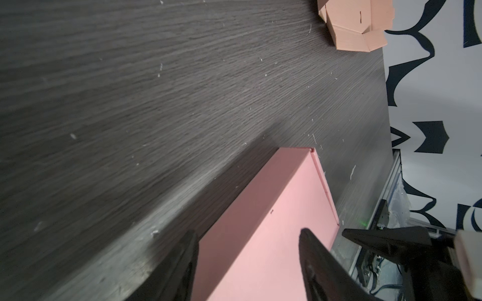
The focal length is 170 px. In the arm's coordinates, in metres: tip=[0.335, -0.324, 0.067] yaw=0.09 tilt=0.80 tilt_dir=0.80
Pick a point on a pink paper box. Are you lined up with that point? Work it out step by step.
Pink paper box: at (248, 259)
Where the gripper would land, going straight down: (205, 213)
Gap right in the image: about 0.009 m
Gap up in the image: about -0.018 m
Image right, in the arm's axes = (cos(yaw), sin(yaw)) = (cos(0.09), sin(0.09)) = (0.996, 0.090)
Image up, in the arm's axes = (-sin(yaw), cos(yaw)) = (-0.090, 0.996)
Move = gap right * image right + gap up * image up = 0.009 * (0.996, 0.090) + (-0.018) * (-0.090, 0.996) = (0.011, -0.017) m
Goal = tip + move = (0.335, -0.324) + (0.011, -0.017) = (0.346, -0.341) m
Length of the move = sqrt(0.011^2 + (-0.017)^2) = 0.02025 m
Lined up (within 0.02 m)? 0.02025 >= 0.02, so no
